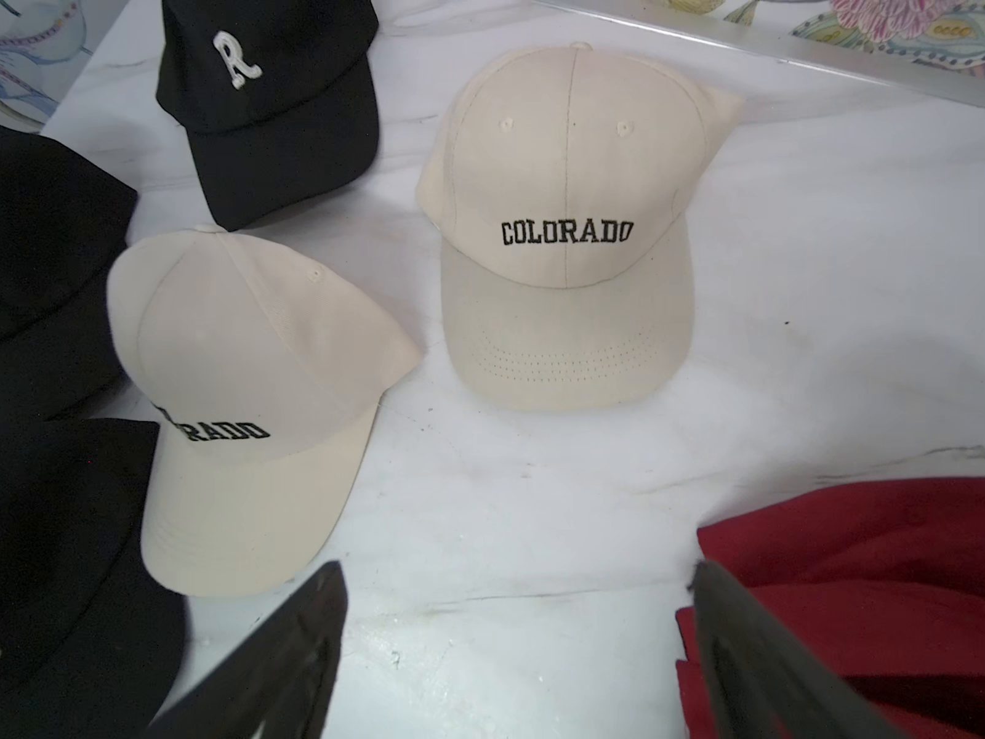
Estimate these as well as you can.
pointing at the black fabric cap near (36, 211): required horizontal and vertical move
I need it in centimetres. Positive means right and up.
[-36.6, +3.8]
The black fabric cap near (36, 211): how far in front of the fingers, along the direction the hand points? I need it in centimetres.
25.7
